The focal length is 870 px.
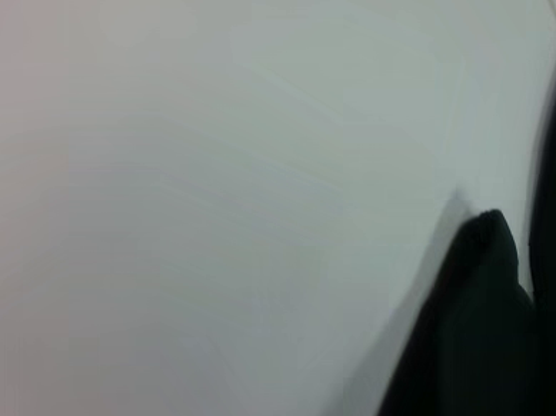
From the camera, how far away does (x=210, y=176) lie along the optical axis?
0.176m

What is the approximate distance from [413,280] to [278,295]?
0.198 ft

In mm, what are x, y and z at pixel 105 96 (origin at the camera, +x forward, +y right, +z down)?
(158, -31, -20)

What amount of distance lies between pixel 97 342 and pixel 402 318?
0.101 m

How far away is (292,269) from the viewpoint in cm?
19.2

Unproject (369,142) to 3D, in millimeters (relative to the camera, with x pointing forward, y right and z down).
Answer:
(228, 24, -17)

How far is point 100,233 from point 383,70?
116 mm

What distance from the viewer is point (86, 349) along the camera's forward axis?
0.144 meters

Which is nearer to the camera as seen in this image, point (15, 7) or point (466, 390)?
point (15, 7)

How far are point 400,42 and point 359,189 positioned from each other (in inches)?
2.20

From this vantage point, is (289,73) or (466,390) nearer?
(289,73)

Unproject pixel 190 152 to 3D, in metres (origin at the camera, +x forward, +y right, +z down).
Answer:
(0.173, -0.017, -0.011)

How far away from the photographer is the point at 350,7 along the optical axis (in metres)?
0.233

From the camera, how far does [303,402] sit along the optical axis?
0.187 meters

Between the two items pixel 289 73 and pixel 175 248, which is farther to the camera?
pixel 289 73

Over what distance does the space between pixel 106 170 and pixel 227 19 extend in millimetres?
53

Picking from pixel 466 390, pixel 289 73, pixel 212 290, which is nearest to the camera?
pixel 212 290

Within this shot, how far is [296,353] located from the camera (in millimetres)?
188

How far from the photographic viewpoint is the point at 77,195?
14.9 centimetres

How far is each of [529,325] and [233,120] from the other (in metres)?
0.147

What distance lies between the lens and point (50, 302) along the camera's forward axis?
14.1cm

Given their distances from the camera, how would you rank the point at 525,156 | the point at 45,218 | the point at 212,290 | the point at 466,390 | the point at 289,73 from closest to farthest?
the point at 45,218, the point at 212,290, the point at 289,73, the point at 466,390, the point at 525,156

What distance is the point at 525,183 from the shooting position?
311mm
